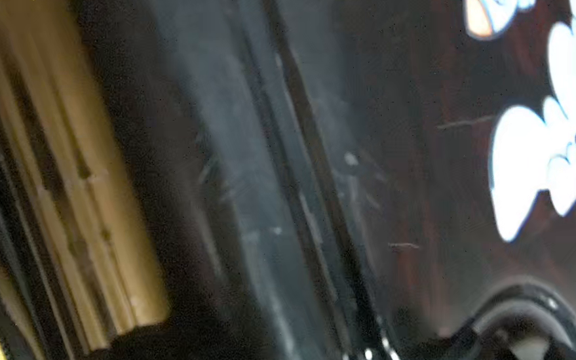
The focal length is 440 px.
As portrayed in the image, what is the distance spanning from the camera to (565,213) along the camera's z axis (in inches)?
5.04

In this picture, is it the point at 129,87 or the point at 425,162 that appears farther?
the point at 425,162

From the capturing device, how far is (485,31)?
11.0 cm

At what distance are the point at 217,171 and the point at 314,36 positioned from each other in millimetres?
28

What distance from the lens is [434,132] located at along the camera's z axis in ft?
0.313

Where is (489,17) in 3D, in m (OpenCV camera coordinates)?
(0.055, -0.041, 0.112)

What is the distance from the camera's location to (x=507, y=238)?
0.361 ft

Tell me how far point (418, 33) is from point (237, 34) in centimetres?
4.4

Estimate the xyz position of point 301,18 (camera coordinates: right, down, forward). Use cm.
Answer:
(0.3, -2.7, 7.6)

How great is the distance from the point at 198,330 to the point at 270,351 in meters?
0.012

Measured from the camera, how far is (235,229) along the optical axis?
75mm

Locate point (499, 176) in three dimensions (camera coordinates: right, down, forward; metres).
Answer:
(0.054, -0.001, 0.110)

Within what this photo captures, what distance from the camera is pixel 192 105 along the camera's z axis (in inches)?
2.84

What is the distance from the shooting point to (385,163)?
0.087 m

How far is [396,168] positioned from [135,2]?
5.6cm

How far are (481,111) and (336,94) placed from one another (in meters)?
0.047

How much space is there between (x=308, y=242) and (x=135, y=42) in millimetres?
44

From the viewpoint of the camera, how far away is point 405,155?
0.296 ft

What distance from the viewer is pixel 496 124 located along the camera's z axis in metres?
0.110
